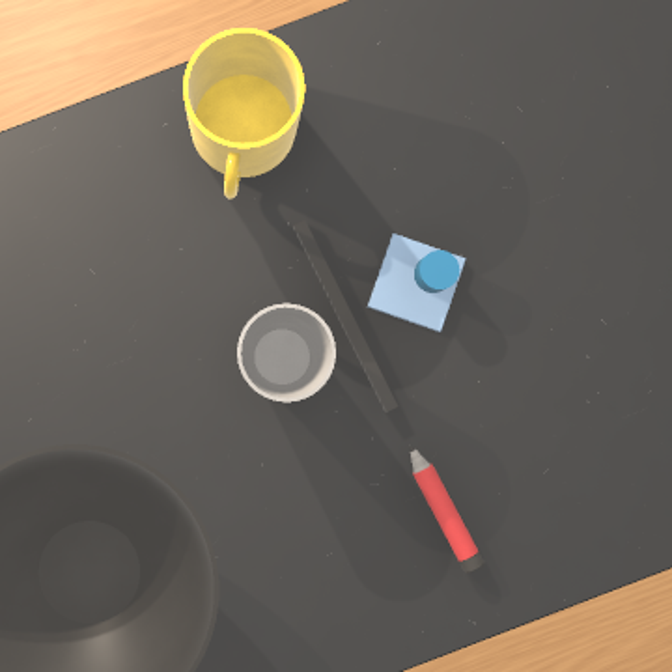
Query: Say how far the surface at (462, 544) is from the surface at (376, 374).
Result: Around 6.1in.
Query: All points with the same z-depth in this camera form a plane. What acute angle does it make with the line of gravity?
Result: Around 84 degrees.
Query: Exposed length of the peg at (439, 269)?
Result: Around 1.3in.
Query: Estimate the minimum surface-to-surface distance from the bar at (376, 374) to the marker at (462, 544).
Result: Around 1.3in.
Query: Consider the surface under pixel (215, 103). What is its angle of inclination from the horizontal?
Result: Around 1 degree.
